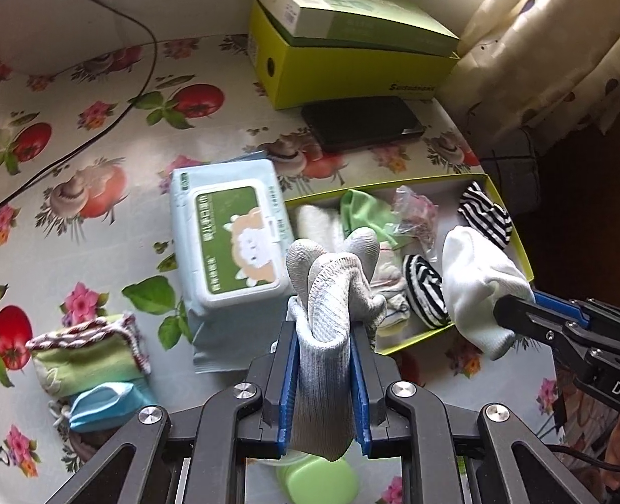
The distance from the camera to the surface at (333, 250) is 10.8 in.
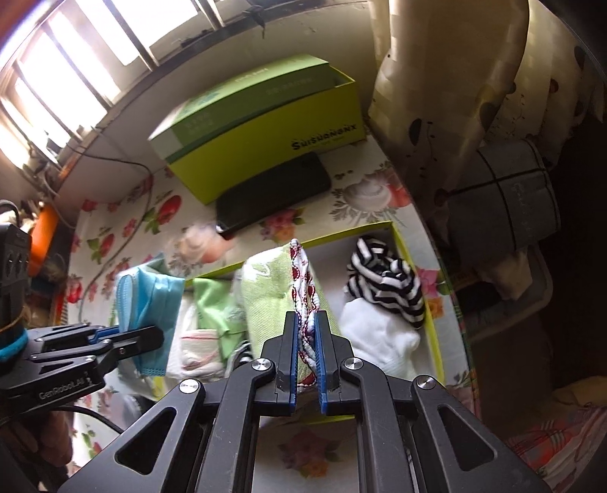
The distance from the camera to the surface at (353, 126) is 11.2 in.
